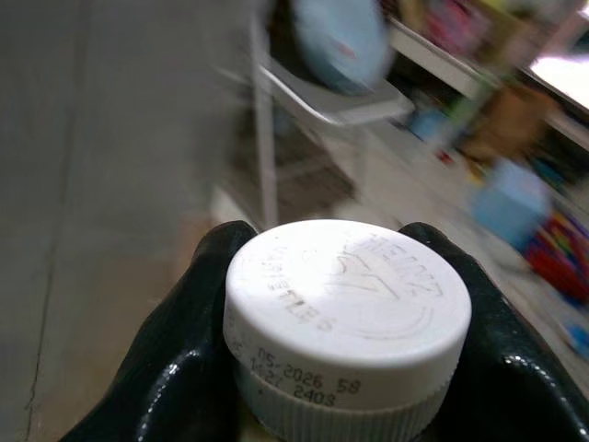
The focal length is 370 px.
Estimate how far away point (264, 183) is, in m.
1.014
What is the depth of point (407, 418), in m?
0.057
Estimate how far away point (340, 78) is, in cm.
89.3
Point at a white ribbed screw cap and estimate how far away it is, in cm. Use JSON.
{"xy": [345, 313], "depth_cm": 5.5}
